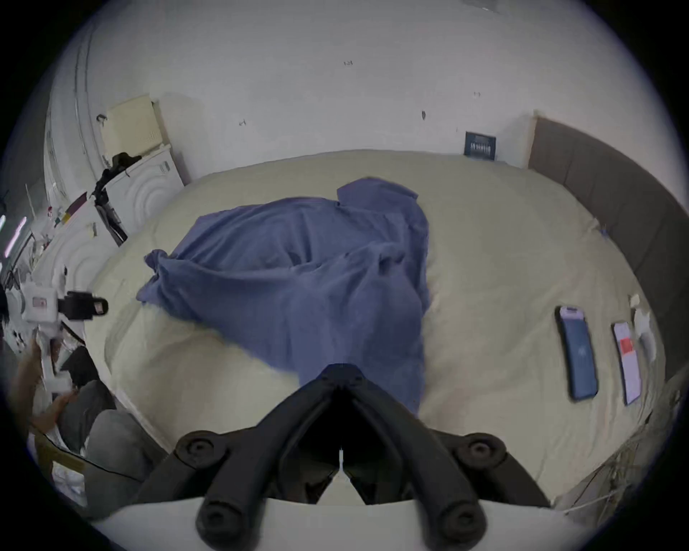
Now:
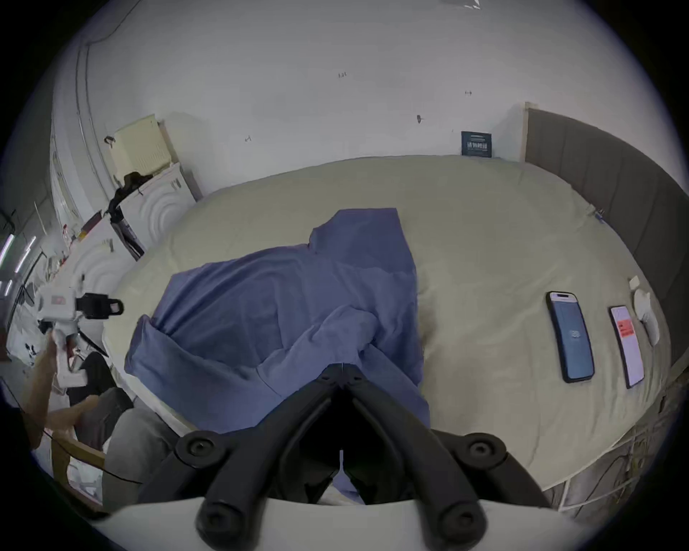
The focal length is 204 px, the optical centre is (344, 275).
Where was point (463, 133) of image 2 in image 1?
[467, 134]
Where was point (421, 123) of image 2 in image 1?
[425, 120]
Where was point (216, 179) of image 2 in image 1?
[206, 163]
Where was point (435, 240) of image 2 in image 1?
[443, 243]
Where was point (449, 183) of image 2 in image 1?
[454, 183]
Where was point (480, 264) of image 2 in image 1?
[491, 272]
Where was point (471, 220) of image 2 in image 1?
[480, 224]
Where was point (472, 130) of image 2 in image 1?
[477, 132]
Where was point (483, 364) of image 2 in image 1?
[495, 386]
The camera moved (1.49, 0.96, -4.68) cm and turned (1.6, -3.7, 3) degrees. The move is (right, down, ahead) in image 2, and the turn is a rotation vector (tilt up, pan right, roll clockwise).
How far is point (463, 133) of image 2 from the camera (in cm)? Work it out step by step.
Same point in image 1: (467, 134)
Lens distortion: too large to triangulate
Depth ≈ 76.5 cm
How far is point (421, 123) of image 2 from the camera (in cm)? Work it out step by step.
Same point in image 1: (425, 120)
Lens distortion: too large to triangulate
Depth ≈ 79.2 cm
